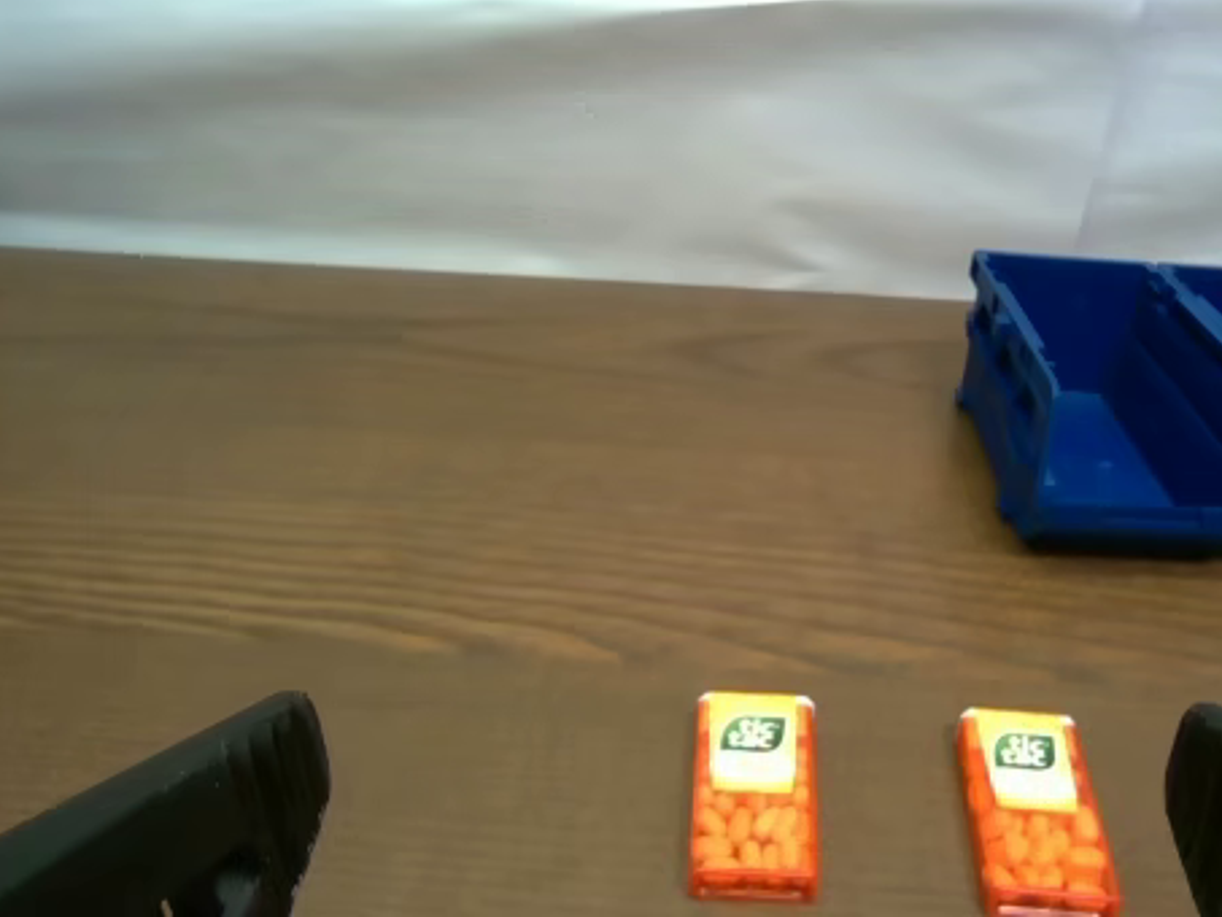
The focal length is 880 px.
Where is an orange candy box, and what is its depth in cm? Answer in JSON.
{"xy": [1045, 859], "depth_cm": 25.5}
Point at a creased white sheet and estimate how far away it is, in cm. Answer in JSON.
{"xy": [756, 117], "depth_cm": 54.8}
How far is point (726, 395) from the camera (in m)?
0.489
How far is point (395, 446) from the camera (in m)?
0.434
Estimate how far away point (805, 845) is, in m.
0.255
